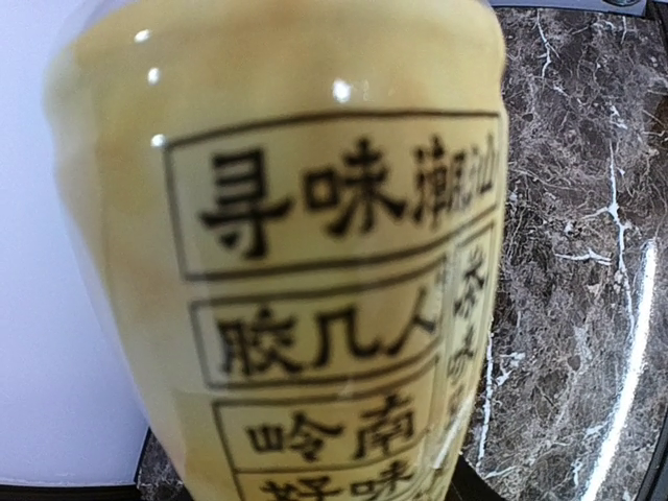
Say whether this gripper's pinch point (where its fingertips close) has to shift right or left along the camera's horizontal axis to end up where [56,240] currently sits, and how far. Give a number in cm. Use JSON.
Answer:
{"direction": "left", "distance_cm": 38.8}

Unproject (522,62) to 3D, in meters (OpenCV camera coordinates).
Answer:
(0.316, -0.304, 0.459)

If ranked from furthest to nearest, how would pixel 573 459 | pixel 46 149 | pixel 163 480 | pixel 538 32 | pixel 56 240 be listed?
1. pixel 163 480
2. pixel 538 32
3. pixel 56 240
4. pixel 46 149
5. pixel 573 459

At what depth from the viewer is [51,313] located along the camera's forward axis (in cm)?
42.0

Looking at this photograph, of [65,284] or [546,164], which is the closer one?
[546,164]

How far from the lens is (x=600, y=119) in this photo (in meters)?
0.37

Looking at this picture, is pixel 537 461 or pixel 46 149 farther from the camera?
pixel 46 149

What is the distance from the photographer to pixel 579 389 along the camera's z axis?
29.1cm

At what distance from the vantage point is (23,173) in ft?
1.17

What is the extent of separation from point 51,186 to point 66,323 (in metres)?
0.21

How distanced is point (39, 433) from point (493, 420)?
66.4 cm

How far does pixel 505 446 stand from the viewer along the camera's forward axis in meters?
0.31

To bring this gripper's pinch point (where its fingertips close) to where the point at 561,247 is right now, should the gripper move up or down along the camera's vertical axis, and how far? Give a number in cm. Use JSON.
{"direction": "up", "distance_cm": 5.8}

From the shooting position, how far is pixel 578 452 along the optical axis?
0.27 m

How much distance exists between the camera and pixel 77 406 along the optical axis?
462mm

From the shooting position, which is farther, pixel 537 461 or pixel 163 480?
pixel 163 480

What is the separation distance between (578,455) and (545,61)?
21.66 inches

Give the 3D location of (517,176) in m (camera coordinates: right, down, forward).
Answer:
(0.247, -0.096, 0.409)

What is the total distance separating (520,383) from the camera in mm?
327

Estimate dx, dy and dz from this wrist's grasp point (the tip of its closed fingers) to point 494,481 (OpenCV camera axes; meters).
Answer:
(0.178, 0.192, 0.206)

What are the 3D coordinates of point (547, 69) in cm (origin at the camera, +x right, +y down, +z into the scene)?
(34.5, -28.3, 43.3)

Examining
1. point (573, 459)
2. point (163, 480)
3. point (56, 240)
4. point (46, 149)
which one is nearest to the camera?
point (573, 459)

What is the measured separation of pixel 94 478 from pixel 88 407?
16.9 cm

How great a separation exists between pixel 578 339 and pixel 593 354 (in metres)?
0.02

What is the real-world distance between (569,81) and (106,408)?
926 millimetres

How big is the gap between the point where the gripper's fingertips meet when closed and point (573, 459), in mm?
348

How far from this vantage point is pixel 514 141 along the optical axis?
42.7 centimetres
